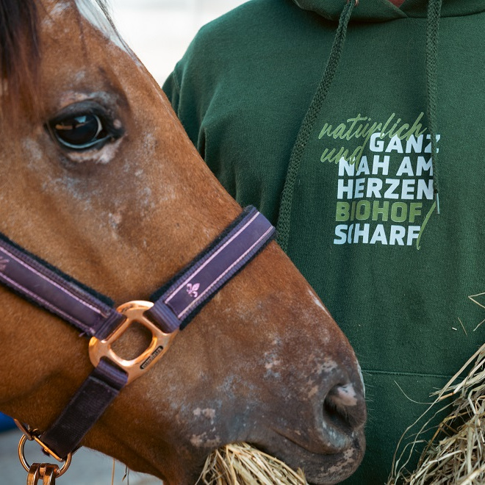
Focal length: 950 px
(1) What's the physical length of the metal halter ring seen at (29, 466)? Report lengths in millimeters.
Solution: approximately 40 millimeters
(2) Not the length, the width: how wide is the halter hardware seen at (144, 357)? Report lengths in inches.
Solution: approximately 2.0 inches
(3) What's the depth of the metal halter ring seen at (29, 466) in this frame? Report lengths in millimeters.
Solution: approximately 722 millimeters
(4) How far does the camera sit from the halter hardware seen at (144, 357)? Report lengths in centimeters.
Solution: approximately 66.0 centimeters
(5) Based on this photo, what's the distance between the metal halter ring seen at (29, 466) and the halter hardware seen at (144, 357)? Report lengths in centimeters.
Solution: approximately 14.5 centimeters
